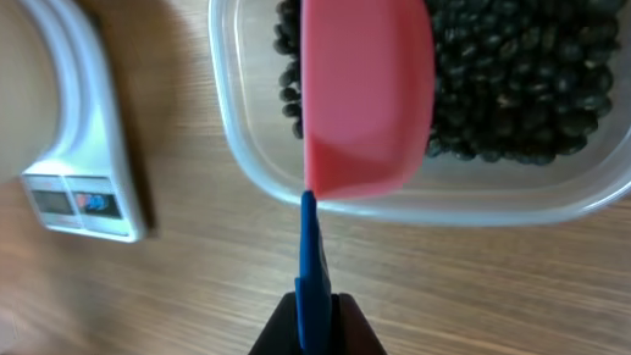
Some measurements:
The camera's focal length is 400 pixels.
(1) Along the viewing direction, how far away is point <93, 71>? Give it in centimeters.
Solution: 30.0 centimeters
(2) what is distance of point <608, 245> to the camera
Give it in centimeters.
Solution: 18.0 centimeters
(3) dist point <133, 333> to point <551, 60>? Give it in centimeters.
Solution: 43.9 centimeters
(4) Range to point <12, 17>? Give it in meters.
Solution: 0.263 meters
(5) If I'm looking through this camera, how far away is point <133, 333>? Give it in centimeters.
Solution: 41.6 centimeters
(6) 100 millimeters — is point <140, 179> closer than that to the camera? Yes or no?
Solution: No
